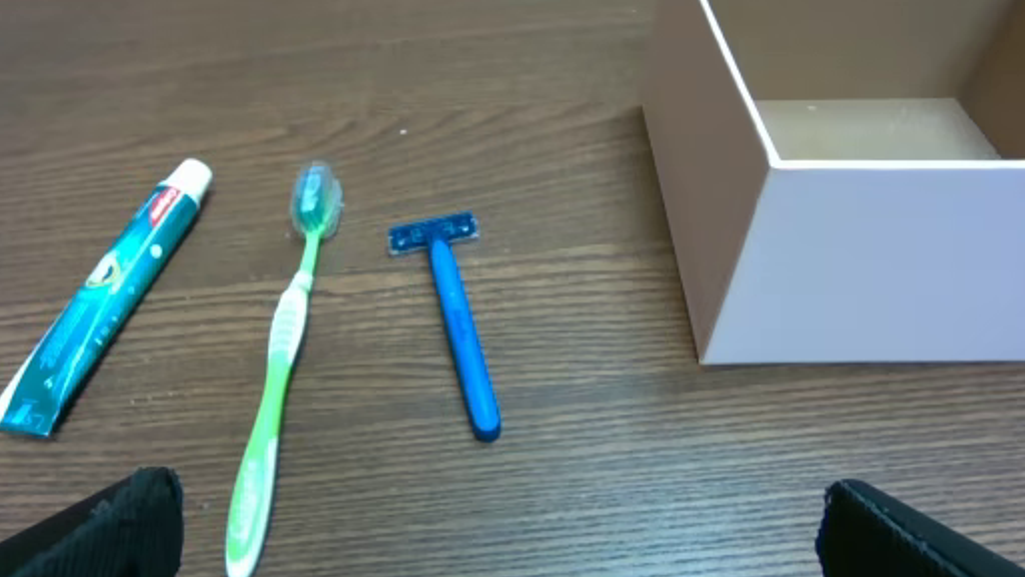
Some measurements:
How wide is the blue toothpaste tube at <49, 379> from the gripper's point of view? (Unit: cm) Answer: 2 centimetres
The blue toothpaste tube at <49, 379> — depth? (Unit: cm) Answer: 25 centimetres
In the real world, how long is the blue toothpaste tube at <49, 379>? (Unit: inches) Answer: 6 inches
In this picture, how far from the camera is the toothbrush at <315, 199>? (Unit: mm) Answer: 305 millimetres
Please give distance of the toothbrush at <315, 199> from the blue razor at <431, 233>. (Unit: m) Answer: 0.06 metres
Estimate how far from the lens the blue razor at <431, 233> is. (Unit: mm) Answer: 306 millimetres
